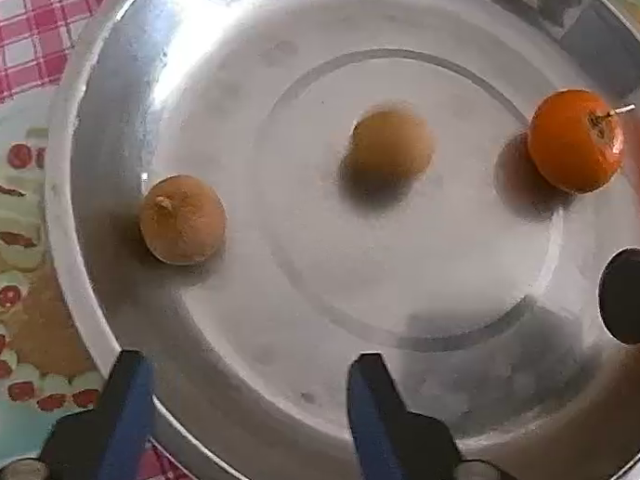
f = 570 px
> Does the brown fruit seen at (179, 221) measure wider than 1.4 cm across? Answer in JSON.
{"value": true}
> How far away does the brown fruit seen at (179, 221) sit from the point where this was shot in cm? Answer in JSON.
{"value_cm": 15.8}
